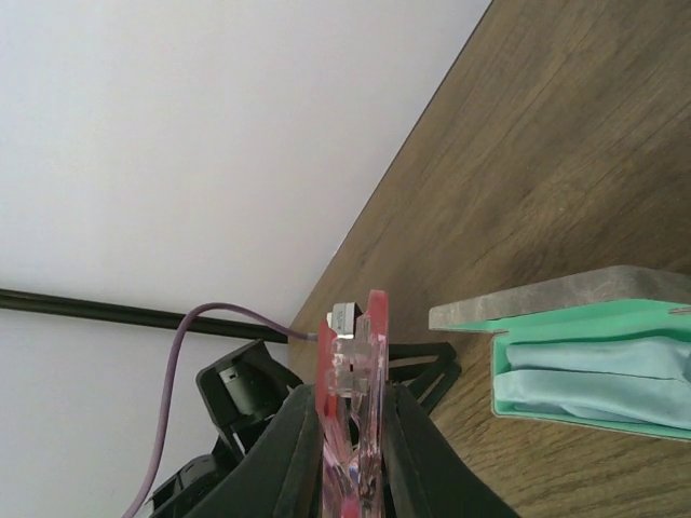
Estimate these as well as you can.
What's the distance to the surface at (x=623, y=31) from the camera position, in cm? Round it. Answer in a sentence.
The distance from the camera to the surface at (x=623, y=31) is 31 cm.
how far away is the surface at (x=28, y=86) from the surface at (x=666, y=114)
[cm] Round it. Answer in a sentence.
The Euclidean distance from the surface at (x=666, y=114) to the surface at (x=28, y=86) measures 68 cm.
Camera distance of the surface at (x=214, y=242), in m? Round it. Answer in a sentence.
Measured from the camera, the surface at (x=214, y=242) is 0.78 m away.
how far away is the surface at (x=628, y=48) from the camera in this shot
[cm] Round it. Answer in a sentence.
The camera sees the surface at (x=628, y=48) at a depth of 31 cm.
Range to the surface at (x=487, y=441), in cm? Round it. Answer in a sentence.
The range from the camera to the surface at (x=487, y=441) is 36 cm.
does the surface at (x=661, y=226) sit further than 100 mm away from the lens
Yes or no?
yes
